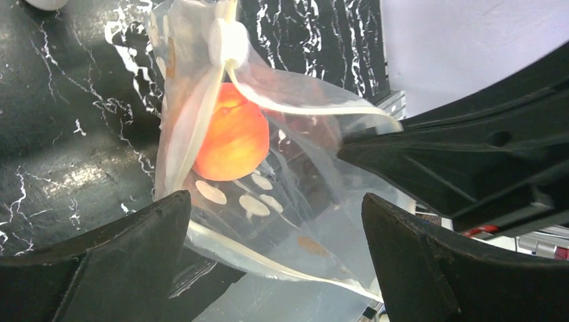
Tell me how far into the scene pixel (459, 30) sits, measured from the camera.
Its depth is about 57.5 centimeters.
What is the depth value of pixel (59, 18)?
About 25.0 centimeters from the camera.
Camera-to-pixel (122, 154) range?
Around 30.2 centimeters.
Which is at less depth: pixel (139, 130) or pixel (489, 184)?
Closer: pixel (489, 184)
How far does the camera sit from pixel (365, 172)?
The depth is 20.4 centimeters.
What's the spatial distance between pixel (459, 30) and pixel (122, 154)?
64.7 centimeters
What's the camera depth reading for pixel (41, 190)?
About 25.9 centimeters from the camera.
